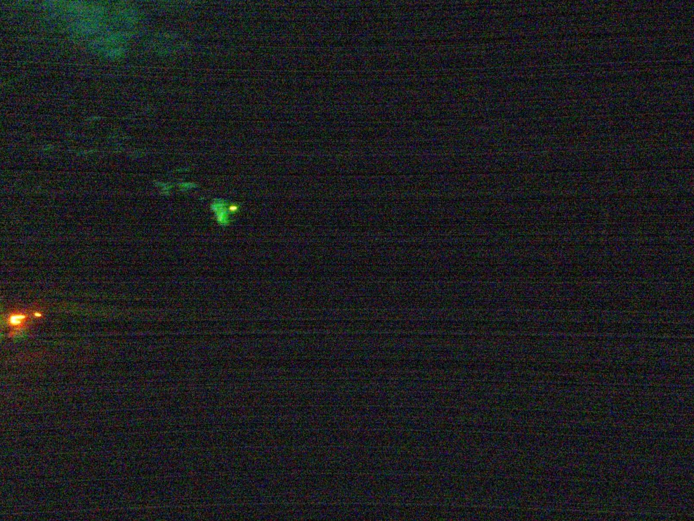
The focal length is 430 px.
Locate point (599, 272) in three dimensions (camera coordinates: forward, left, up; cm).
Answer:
(821, -470, -21)

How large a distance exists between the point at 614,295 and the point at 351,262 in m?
5.98

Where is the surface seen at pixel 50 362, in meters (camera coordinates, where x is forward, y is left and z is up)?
(6.78, 4.93, -1.63)

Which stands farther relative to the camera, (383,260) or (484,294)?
(383,260)

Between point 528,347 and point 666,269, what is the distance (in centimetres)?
473

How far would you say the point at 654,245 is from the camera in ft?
24.6

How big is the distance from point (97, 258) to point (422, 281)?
1384 centimetres

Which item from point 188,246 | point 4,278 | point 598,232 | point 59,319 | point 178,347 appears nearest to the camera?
point 178,347

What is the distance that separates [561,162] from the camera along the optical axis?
27.2 ft

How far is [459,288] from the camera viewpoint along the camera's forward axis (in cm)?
907

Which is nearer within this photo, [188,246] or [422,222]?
[422,222]

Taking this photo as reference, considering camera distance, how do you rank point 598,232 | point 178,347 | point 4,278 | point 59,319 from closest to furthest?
point 178,347 → point 598,232 → point 4,278 → point 59,319

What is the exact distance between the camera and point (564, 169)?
8.58m

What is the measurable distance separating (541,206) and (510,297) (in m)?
1.79

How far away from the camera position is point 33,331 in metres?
7.80

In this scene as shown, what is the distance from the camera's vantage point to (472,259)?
394 inches

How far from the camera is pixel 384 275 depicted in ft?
34.3

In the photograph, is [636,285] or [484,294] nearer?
[636,285]

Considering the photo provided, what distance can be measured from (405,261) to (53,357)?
302 inches

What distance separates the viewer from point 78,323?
11115 mm

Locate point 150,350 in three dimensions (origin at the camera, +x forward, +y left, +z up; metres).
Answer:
(7.92, 3.77, -1.66)

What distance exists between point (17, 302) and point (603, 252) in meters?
10.9

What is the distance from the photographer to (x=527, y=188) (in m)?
9.47
